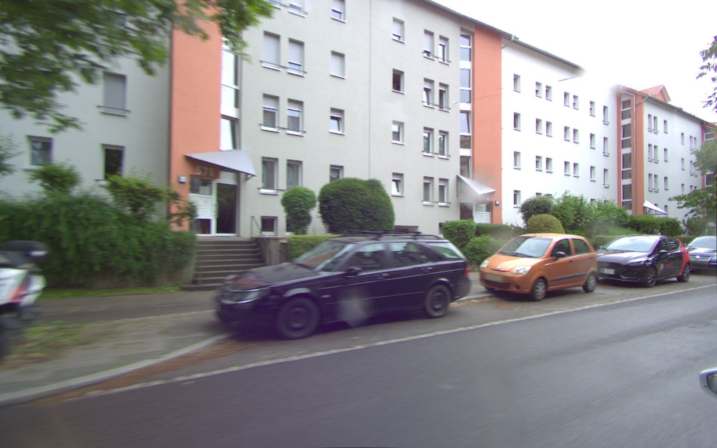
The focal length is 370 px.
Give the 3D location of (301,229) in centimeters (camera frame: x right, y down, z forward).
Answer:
(-223, 9, 1376)

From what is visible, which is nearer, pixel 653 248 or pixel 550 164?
pixel 653 248

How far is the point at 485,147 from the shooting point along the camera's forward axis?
22.3m

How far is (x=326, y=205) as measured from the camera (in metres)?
13.8

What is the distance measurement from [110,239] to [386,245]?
7803 millimetres

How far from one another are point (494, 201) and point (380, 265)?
59.4 ft

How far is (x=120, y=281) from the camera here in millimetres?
9946

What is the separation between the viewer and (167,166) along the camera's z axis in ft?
43.4

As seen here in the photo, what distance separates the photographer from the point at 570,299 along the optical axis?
8.08 metres

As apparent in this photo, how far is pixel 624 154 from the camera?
32.0 meters

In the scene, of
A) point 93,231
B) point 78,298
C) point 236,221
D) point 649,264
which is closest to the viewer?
point 78,298

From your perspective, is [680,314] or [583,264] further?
[583,264]

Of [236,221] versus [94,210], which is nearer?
[94,210]

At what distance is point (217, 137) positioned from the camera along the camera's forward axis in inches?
578

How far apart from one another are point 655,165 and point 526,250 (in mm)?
36278

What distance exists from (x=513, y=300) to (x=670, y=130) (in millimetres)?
41293

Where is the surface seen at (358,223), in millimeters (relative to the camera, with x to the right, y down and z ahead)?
(-93, -139, 13865)

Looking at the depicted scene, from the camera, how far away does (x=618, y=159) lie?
33.3 m

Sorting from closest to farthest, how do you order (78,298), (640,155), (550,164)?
(78,298)
(550,164)
(640,155)

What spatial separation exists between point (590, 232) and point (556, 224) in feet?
17.0

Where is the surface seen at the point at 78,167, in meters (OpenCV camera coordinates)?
(-10.32, -2.07, 13.42)

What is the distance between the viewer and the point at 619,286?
10132mm

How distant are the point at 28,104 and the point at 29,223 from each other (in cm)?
465
